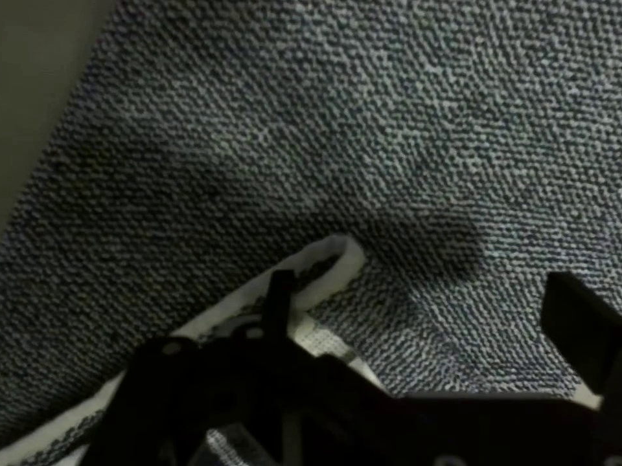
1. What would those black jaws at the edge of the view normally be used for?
They are normally used for grasping and holding objects.
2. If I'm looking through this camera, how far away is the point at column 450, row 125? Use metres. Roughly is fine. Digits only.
0.17
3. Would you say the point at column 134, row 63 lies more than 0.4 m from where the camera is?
No
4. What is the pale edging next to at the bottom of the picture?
The pale edging is next to the black gripper parts.
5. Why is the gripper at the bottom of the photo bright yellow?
It isn't yellow; the gripper at the bottom is black.
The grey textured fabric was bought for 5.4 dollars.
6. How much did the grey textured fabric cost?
The grey textured fabric cost 5.4 dollars.
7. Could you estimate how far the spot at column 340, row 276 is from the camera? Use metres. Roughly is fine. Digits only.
0.16
